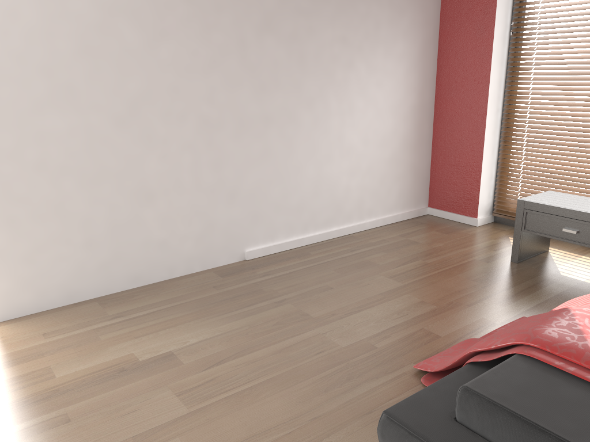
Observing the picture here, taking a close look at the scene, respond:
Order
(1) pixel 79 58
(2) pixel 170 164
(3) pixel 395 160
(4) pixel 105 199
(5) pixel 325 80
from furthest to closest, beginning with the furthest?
(3) pixel 395 160 → (5) pixel 325 80 → (2) pixel 170 164 → (4) pixel 105 199 → (1) pixel 79 58

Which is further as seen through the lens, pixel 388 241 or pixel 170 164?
pixel 388 241

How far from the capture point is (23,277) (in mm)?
2638

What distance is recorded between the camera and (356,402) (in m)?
1.94

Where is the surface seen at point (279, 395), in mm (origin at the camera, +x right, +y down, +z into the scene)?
(-62, 680, 1988)

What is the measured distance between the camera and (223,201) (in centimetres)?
326

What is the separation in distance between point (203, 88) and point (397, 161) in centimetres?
182

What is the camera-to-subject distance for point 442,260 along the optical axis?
3.40 metres

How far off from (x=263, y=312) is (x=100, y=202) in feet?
3.53

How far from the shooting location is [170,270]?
10.3ft

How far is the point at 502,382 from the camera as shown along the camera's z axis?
1526mm

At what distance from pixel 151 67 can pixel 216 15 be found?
20.0 inches

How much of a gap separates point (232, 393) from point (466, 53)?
10.5ft

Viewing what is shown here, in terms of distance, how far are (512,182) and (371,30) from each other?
64.1 inches

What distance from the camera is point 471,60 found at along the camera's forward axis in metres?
3.94

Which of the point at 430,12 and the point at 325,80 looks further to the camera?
the point at 430,12

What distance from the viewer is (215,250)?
3.30 m

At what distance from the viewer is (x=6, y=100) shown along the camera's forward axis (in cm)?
242

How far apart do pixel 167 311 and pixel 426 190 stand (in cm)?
265

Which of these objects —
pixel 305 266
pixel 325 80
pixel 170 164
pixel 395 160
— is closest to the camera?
pixel 170 164

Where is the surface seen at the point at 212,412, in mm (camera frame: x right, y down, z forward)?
(-306, 711, 1891)

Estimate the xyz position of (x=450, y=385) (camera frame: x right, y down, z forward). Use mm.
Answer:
(523, 556, 1719)

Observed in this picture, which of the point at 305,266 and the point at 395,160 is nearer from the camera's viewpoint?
the point at 305,266
